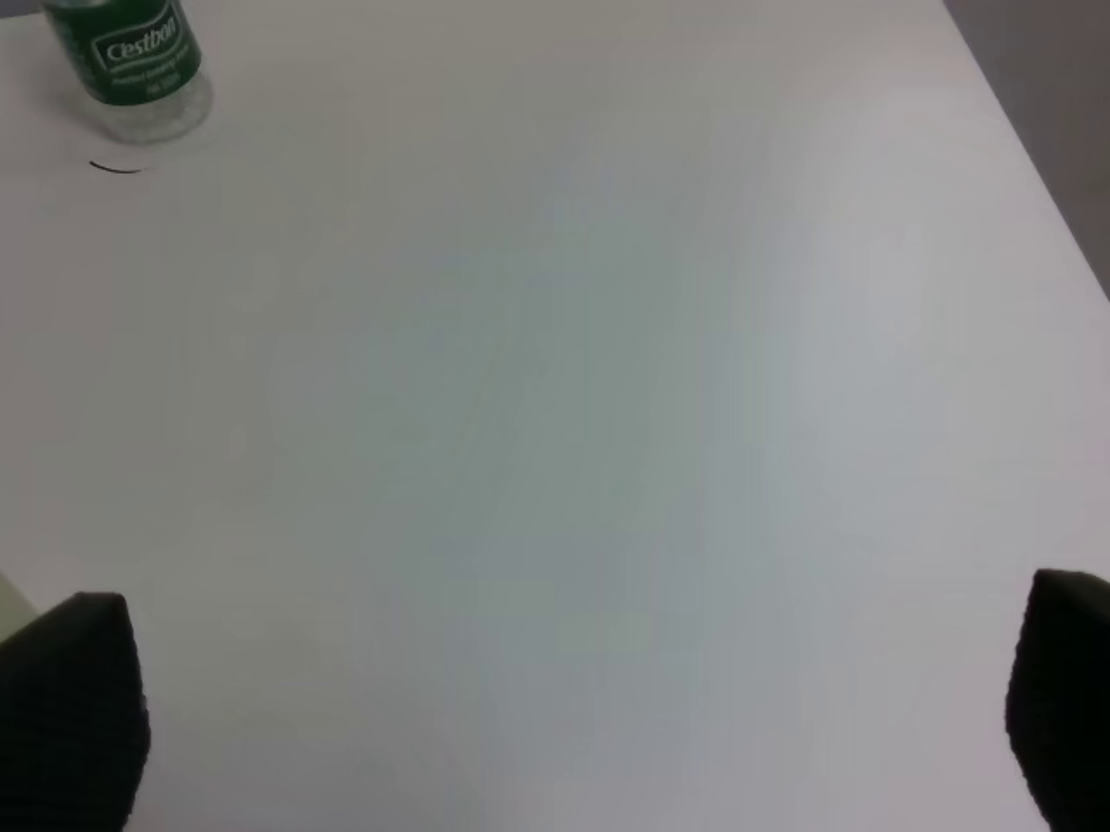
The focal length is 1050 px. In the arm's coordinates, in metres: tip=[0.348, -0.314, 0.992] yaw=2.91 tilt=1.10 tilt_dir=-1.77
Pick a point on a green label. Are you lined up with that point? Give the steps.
Green label: at (125, 61)
Going straight down, the gripper lands: below the picture
Gap right in the picture ≈ -0.184 m
Gap up in the picture ≈ 0.358 m
Picture right, in the arm's axes = (cos(yaw), sin(yaw)) = (cos(2.91), sin(2.91)) = (-0.973, 0.230)
Picture up, in the arm's axes = (-sin(yaw), cos(yaw)) = (-0.230, -0.973)
Move = gap right × picture right + gap up × picture up = -0.184 × (-0.973, 0.230) + 0.358 × (-0.230, -0.973) = (0.097, -0.391) m
New position = tip + move = (0.348, -0.314) + (0.097, -0.391) = (0.445, -0.705) m
Distance to move = √(0.097² + (-0.391)²) = 0.403 m
Lined up (within 0.02 m)? 0.403 ≥ 0.02, so no
